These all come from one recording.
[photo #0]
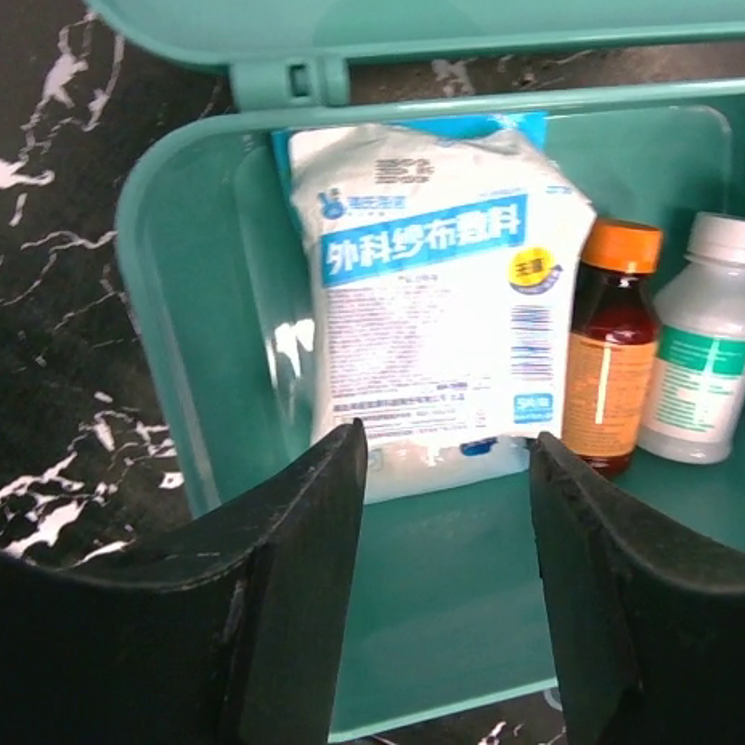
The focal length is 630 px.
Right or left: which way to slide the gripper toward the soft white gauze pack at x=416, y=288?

left

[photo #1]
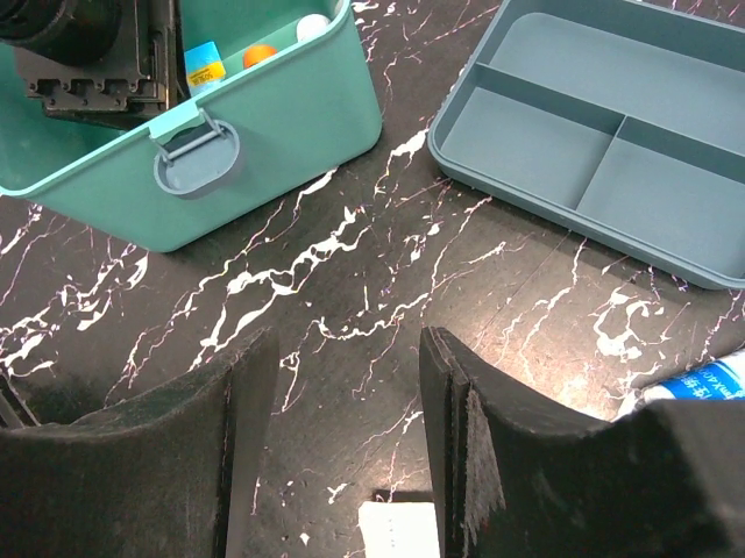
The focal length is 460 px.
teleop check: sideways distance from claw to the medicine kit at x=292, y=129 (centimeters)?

3.7 cm to the left

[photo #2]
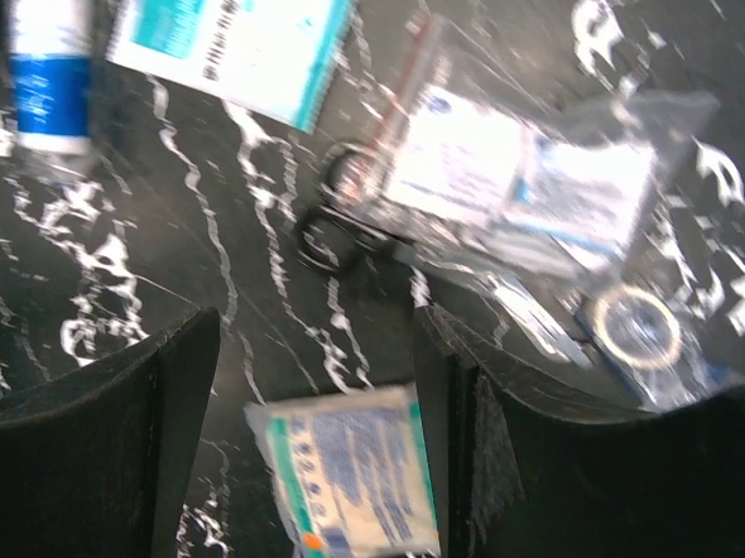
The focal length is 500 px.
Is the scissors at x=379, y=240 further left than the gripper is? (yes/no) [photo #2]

no

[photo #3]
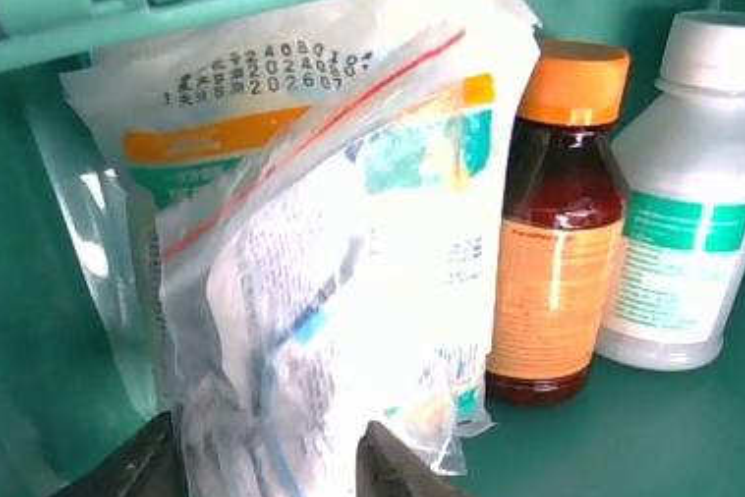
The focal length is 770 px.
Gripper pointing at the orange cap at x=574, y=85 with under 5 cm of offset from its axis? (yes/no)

no

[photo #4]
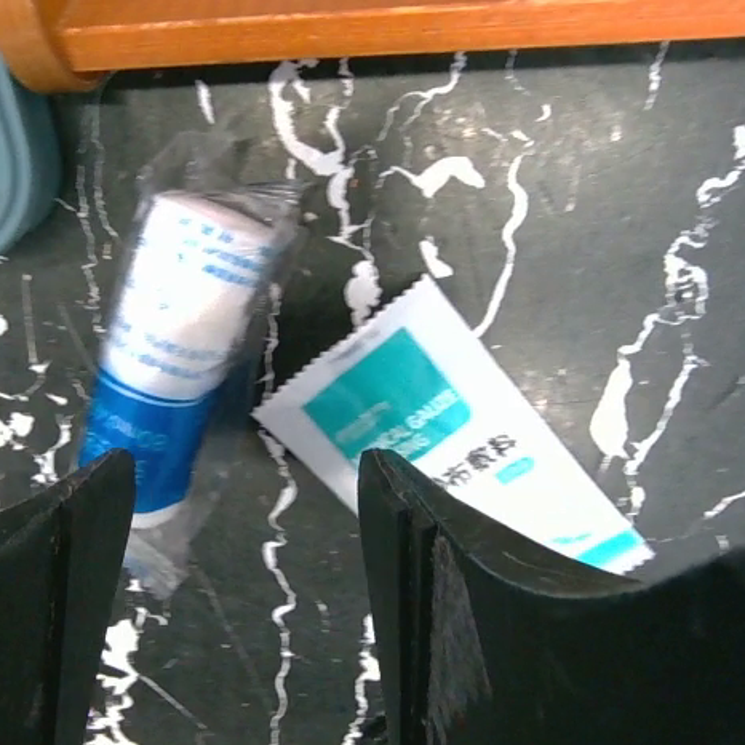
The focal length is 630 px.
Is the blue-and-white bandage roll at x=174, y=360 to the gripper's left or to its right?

left

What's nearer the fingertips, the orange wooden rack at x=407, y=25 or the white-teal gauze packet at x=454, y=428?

the white-teal gauze packet

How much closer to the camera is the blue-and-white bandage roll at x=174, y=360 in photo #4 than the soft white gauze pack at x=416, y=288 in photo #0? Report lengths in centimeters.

6.4 cm

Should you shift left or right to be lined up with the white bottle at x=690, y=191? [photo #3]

right

